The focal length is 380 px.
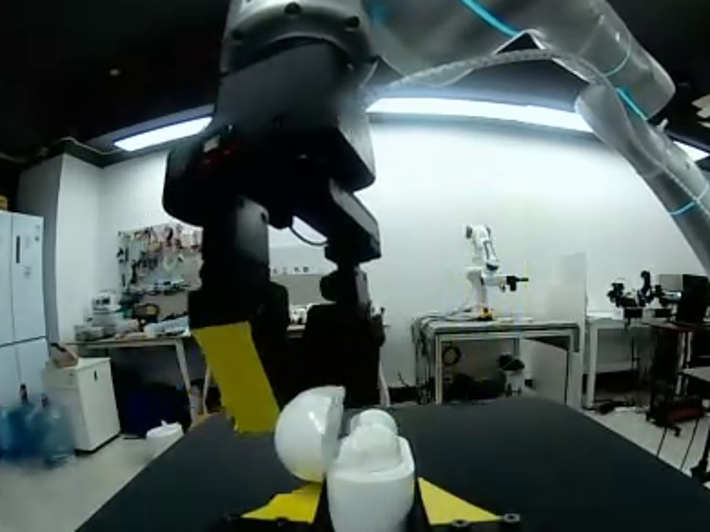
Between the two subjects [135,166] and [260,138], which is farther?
[135,166]

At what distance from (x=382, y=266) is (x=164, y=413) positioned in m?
2.07

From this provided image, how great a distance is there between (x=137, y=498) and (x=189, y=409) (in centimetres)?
252.1

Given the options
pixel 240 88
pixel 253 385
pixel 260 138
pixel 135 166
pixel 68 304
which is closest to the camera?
pixel 253 385

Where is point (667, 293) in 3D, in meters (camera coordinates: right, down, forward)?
(2.738, 0.091, 2.562)

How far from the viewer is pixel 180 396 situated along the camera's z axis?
2.56 meters

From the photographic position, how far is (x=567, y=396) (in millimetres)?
2241

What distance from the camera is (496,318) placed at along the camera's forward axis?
257.8 cm

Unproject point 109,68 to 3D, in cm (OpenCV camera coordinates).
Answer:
(-225.3, -196.9, 268.4)

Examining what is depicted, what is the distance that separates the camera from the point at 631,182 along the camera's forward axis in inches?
125.17

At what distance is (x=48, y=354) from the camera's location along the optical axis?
8.190 feet

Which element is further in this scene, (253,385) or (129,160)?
(129,160)

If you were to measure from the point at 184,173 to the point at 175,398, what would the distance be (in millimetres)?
2816

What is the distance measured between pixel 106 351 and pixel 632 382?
498.2 centimetres

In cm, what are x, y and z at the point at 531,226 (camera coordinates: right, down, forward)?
(155.1, -40.7, 316.6)

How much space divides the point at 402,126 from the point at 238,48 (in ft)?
11.13

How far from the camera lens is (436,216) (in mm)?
3208

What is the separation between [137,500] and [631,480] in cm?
58.7

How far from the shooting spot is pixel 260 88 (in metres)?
0.17

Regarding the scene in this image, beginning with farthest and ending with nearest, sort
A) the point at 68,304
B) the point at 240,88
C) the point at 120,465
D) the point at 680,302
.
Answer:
the point at 68,304 → the point at 680,302 → the point at 120,465 → the point at 240,88

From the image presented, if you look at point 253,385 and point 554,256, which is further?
point 554,256

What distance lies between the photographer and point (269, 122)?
15.9 centimetres

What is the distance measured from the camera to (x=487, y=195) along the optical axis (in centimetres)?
322.2
